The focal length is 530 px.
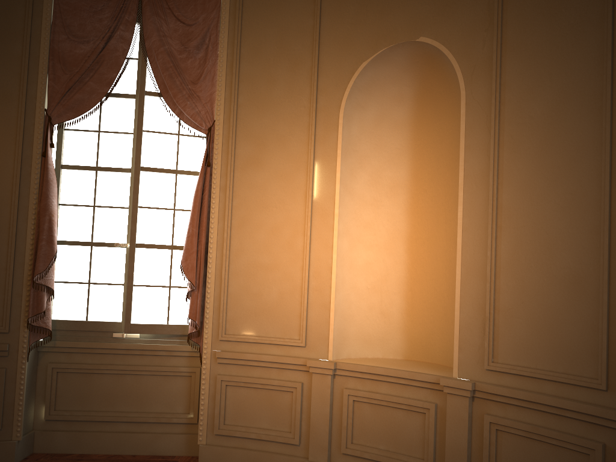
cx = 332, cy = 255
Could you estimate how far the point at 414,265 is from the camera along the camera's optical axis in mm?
4050

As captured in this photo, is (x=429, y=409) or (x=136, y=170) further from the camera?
(x=136, y=170)

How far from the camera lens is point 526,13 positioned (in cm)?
316

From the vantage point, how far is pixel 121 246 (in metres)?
4.32

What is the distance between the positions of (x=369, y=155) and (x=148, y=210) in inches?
71.8

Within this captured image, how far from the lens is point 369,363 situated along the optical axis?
3774 mm

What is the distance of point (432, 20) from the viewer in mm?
3601

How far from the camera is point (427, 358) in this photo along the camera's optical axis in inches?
155

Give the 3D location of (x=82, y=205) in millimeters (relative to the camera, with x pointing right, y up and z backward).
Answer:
(-2048, 410, -4362)

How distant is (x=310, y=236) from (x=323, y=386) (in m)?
1.09

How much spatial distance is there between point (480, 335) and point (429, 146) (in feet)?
5.11

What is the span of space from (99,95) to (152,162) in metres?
0.65

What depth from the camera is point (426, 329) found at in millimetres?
3964

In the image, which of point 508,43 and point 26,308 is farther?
point 26,308

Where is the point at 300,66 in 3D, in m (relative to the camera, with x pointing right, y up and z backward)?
(-0.25, 1.45, -4.08)

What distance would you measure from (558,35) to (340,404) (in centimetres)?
271

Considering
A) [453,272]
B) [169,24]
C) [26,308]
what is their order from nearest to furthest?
[453,272] → [26,308] → [169,24]

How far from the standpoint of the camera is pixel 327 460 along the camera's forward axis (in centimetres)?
375

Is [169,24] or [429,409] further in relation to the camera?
[169,24]

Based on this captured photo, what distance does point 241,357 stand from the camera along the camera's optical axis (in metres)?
4.02

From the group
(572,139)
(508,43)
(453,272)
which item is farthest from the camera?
(453,272)

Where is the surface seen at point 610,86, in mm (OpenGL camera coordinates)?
(1418, 863, -2719)

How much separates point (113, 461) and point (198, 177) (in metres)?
2.33
